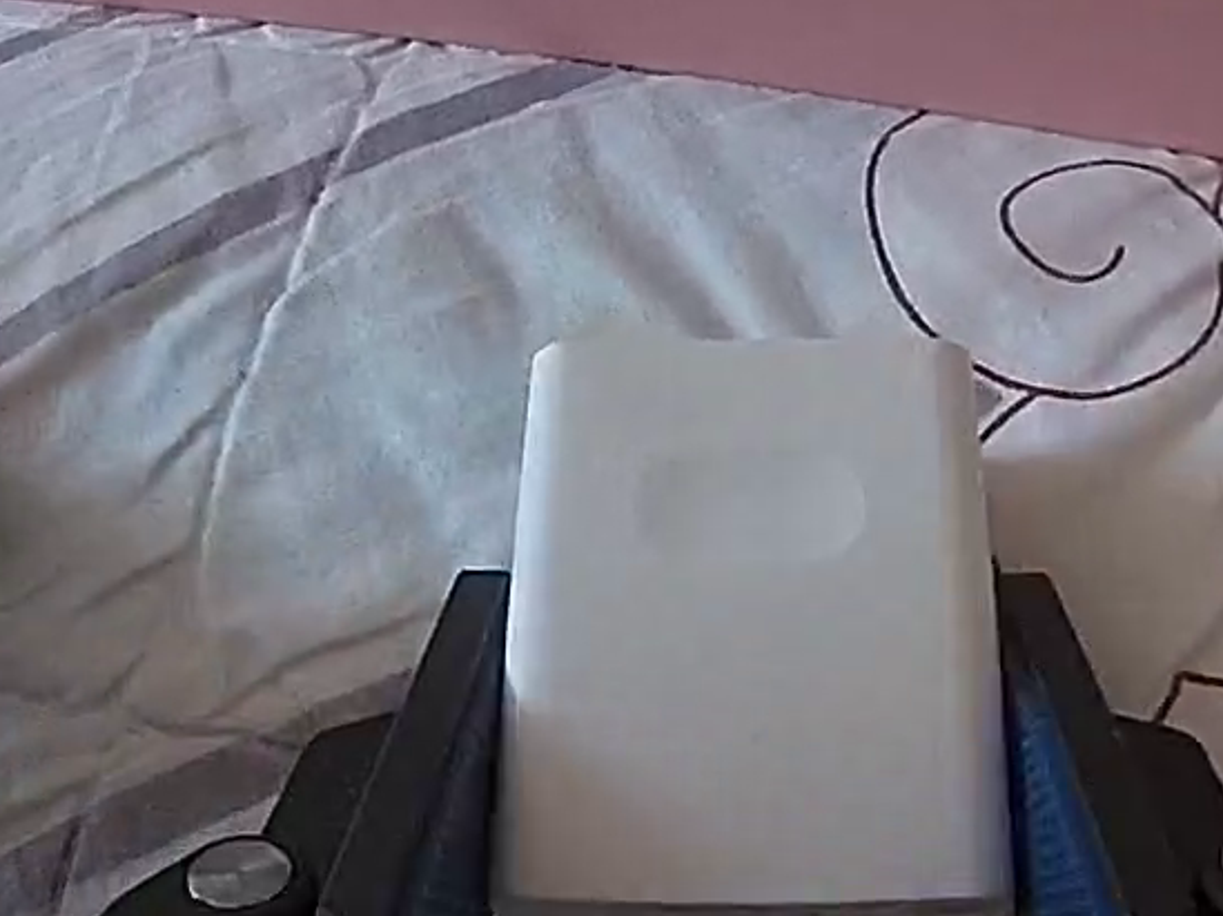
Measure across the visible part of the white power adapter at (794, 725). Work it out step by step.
Physical size ≈ 3.8 cm
Edge pixels: (504, 721), (1000, 729)
Size in pixels = √((1000 - 504)² + (729 - 721)²) = 496 px
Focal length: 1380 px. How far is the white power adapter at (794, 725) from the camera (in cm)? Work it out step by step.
Distance = focal length · physical size / size in pixels = 1380 · 3.8 / 496 = 10.6 cm
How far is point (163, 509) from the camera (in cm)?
13.7
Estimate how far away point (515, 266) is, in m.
0.155
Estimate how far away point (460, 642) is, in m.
0.103
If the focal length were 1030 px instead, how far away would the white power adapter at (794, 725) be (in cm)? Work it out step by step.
Distance = focal length · physical size / size in pixels = 1030 · 3.8 / 496 = 7.9 cm
